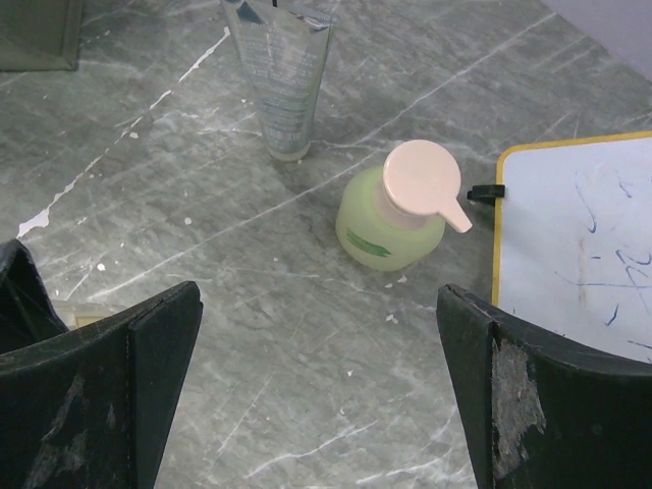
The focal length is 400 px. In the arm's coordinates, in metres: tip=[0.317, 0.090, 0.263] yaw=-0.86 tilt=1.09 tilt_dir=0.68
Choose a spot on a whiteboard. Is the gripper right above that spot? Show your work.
Whiteboard: pixel (574, 254)
Going straight down, the gripper lands at: (315, 310)
Error right in the image ≈ 0.235 m
Error up in the image ≈ 0.049 m
Image right, in the arm's axes = (cos(yaw), sin(yaw)) = (cos(-0.86), sin(-0.86)) = (0.652, -0.758)
Image up, in the arm's axes = (-sin(yaw), cos(yaw)) = (0.758, 0.652)
Move = error right · image right + error up · image up = 0.235 · (0.652, -0.758) + 0.049 · (0.758, 0.652) = (0.190, -0.146) m
Target = tip + move = (0.317, 0.090) + (0.190, -0.146) = (0.507, -0.056) m
Distance to move = √(0.190² + (-0.146)²) = 0.240 m
Lined up (within 0.02 m)? 0.240 ≥ 0.02, so no
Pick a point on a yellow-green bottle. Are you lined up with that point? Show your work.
Yellow-green bottle: pixel (397, 208)
Going straight down, the gripper lands at: (315, 310)
Error right in the image ≈ 0.046 m
Error up in the image ≈ 0.054 m
Image right, in the arm's axes = (cos(yaw), sin(yaw)) = (cos(-0.86), sin(-0.86)) = (0.652, -0.758)
Image up, in the arm's axes = (-sin(yaw), cos(yaw)) = (0.758, 0.652)
Move = error right · image right + error up · image up = 0.046 · (0.652, -0.758) + 0.054 · (0.758, 0.652) = (0.071, 0.000) m
Target = tip + move = (0.317, 0.090) + (0.071, 0.000) = (0.388, 0.090) m
Distance to move = √(0.071² + 0.000²) = 0.071 m
Lined up (within 0.02 m)? 0.071 ≥ 0.02, so no
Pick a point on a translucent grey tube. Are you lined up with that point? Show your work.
Translucent grey tube: pixel (283, 41)
Going straight down, the gripper lands at: (315, 310)
Error right in the image ≈ -0.026 m
Error up in the image ≈ 0.170 m
Image right, in the arm's axes = (cos(yaw), sin(yaw)) = (cos(-0.86), sin(-0.86)) = (0.652, -0.758)
Image up, in the arm's axes = (-sin(yaw), cos(yaw)) = (0.758, 0.652)
Move = error right · image right + error up · image up = -0.026 · (0.652, -0.758) + 0.170 · (0.758, 0.652) = (0.112, 0.131) m
Target = tip + move = (0.317, 0.090) + (0.112, 0.131) = (0.429, 0.221) m
Distance to move = √(0.112² + 0.131²) = 0.172 m
Lined up (within 0.02 m)? 0.172 ≥ 0.02, so no
